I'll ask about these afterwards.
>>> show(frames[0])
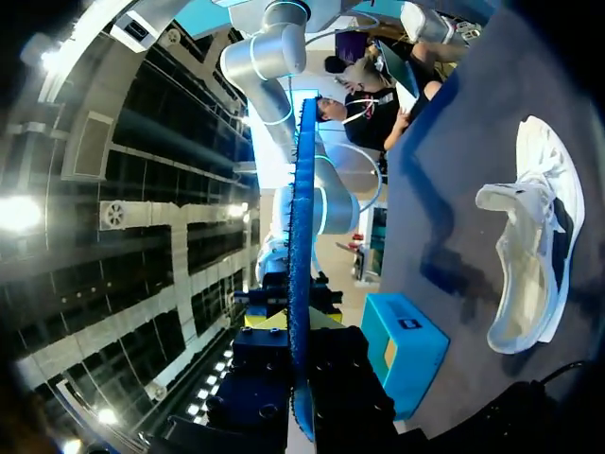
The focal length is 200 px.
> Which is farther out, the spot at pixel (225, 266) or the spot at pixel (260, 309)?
the spot at pixel (225, 266)
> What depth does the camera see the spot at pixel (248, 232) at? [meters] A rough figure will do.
about 6.6m
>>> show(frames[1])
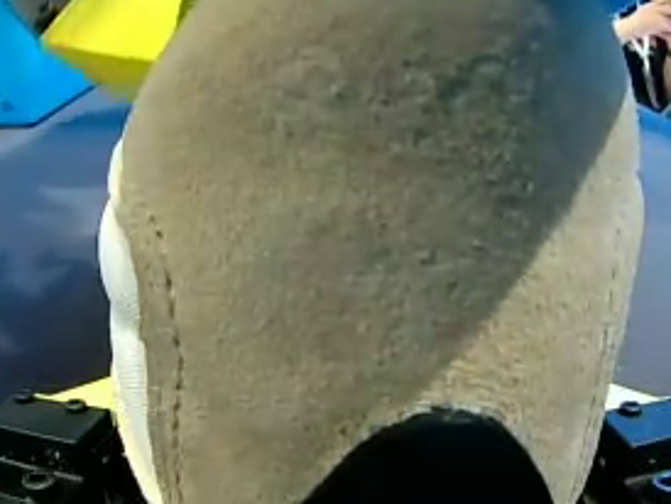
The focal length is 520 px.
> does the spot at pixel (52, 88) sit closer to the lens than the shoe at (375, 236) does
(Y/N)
N
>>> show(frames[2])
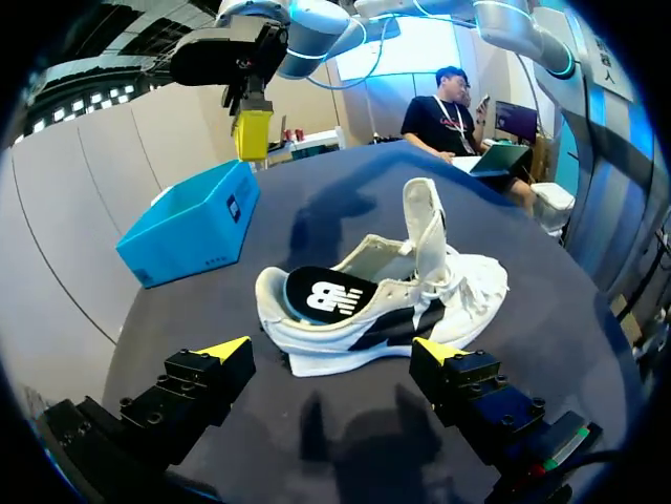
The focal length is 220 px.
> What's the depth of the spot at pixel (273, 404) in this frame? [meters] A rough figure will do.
about 0.2m
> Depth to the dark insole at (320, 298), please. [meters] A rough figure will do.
about 0.2m
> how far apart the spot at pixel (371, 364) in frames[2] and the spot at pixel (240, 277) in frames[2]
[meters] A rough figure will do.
about 0.3m
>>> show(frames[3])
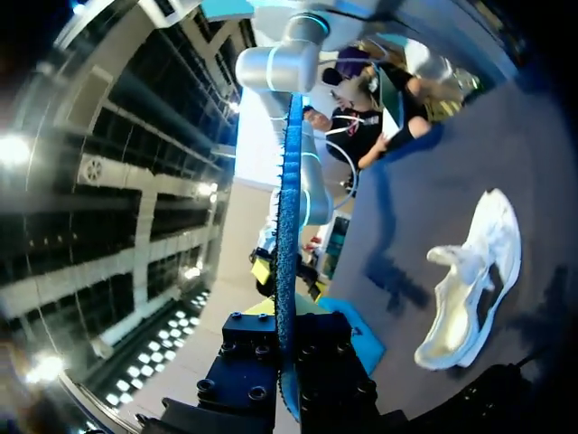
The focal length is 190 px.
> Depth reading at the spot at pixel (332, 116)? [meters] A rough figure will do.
about 1.4m
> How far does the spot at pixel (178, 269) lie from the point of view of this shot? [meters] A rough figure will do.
about 5.1m
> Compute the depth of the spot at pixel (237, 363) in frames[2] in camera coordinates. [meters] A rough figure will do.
about 0.1m
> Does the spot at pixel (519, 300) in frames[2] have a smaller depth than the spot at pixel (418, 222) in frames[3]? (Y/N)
Y
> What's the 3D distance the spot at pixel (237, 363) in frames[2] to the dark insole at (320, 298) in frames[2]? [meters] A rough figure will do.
about 0.1m
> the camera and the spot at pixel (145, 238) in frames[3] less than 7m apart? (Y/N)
Y
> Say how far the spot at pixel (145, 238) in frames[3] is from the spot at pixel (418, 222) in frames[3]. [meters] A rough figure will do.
about 5.1m
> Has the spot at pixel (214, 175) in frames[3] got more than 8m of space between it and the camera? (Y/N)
N
